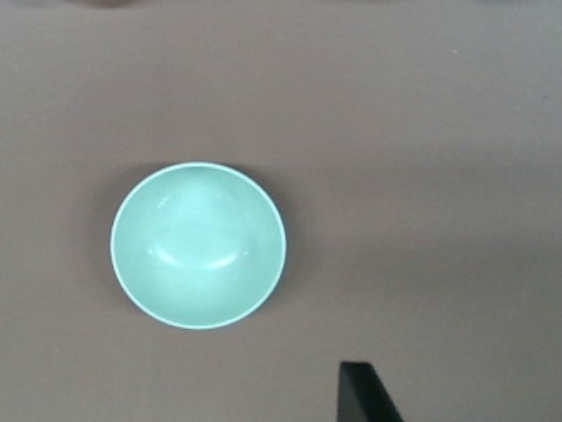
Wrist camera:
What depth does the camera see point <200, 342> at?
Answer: approximately 58.3cm
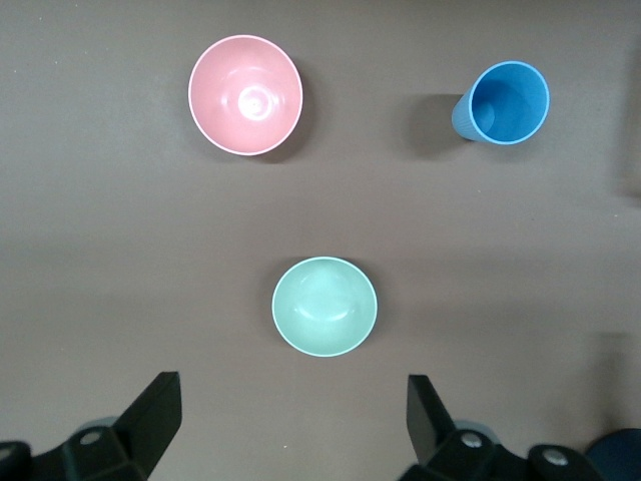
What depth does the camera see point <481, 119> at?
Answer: approximately 50.2cm
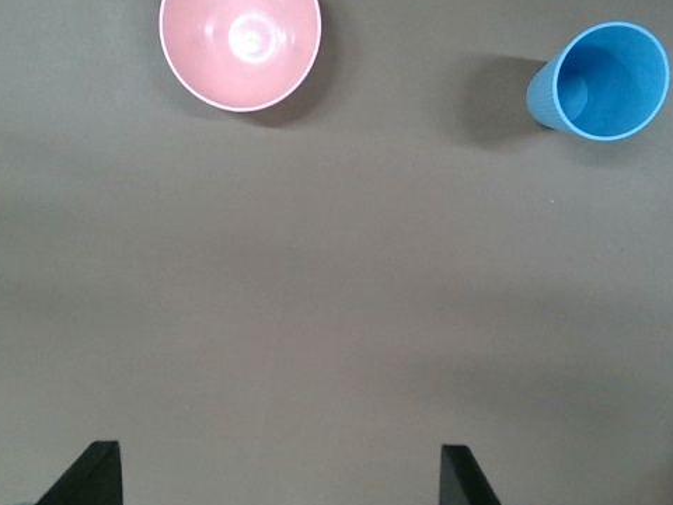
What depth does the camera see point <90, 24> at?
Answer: approximately 50.1cm
